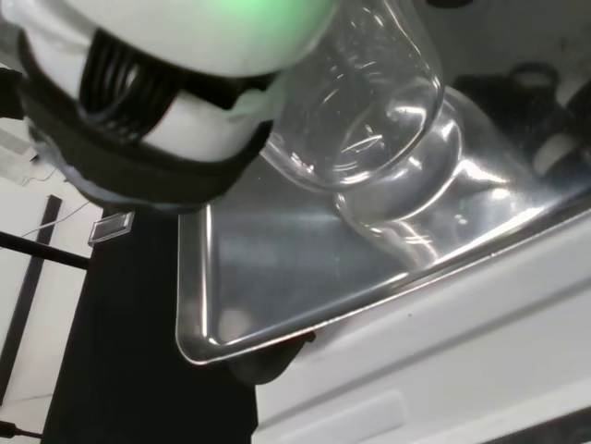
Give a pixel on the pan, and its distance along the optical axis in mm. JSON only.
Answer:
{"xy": [277, 267], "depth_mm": 171}

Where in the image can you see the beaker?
(369, 110)

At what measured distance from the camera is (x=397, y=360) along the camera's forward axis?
14.9 centimetres

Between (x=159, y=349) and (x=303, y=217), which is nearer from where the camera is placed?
(x=303, y=217)

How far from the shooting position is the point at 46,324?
2193mm

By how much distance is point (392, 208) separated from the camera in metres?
0.157

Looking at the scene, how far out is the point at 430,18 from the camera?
18.3 centimetres

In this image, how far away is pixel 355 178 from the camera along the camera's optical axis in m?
0.169

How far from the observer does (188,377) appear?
27.7 cm

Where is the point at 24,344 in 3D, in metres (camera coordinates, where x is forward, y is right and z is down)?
(2.241, -1.076, 0.479)

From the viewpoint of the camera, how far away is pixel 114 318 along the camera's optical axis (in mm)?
346

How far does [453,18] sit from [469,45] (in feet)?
0.046

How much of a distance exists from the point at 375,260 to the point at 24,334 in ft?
7.986

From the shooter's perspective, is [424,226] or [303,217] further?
[303,217]

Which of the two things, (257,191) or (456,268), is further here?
(257,191)

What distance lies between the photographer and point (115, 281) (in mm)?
366

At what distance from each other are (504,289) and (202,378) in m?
0.173

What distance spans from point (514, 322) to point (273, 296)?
6.6 centimetres

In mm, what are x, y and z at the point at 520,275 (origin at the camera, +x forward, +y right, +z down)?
(139, 54, 13)
